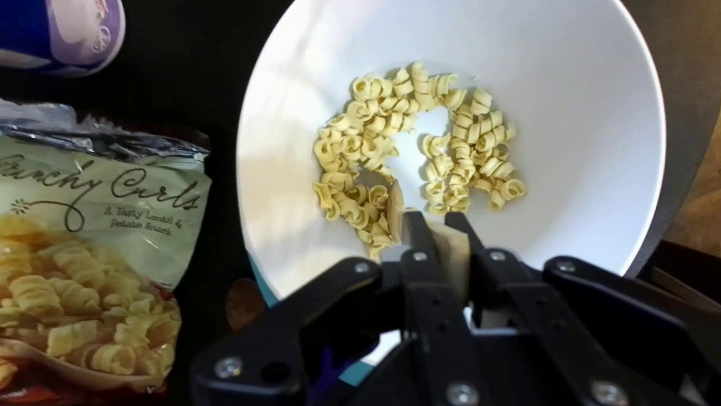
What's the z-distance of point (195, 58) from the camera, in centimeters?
Its depth is about 40.7 cm.
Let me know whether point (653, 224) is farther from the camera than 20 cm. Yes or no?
yes
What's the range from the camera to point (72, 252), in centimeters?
It's 37.7 cm away.
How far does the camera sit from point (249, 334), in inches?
It's about 3.7 in away.
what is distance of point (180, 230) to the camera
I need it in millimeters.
Around 407 mm.
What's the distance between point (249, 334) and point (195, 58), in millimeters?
It comes to 385 mm.
